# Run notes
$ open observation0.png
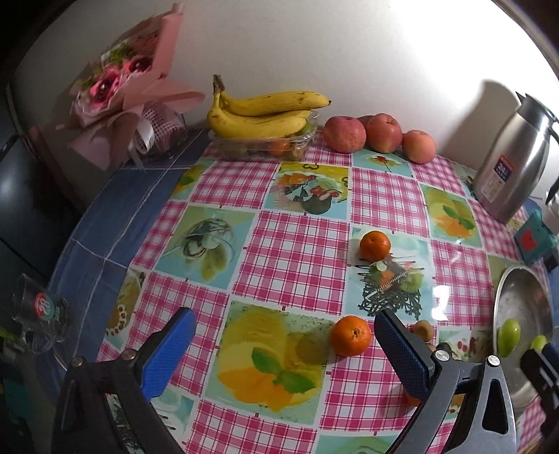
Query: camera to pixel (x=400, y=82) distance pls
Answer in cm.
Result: 27.5 cm
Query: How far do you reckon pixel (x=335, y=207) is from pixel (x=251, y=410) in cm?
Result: 27.2 cm
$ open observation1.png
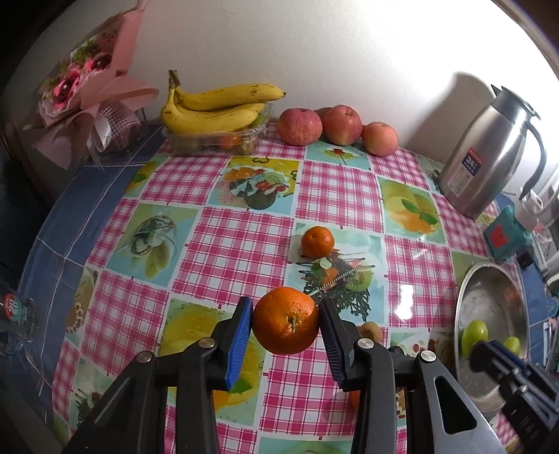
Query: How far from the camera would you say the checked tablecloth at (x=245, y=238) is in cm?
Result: 25.7 cm
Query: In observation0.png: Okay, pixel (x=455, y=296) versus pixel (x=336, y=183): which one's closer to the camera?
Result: pixel (x=455, y=296)
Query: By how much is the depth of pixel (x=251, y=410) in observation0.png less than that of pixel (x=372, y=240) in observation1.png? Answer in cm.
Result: 9.9 cm
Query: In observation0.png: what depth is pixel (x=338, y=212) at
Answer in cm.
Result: 28.6 cm
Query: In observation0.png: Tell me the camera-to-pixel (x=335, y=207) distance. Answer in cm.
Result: 29.1 cm
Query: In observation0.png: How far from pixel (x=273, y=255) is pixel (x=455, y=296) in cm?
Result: 25.0 cm
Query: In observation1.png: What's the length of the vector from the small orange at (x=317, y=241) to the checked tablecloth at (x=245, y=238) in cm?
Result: 8.8 cm
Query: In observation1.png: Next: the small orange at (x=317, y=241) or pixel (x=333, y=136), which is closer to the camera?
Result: the small orange at (x=317, y=241)
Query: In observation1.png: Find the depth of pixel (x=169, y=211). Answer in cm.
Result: 27.2 cm
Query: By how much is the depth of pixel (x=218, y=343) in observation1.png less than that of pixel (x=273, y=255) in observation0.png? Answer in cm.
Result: 18.0 cm
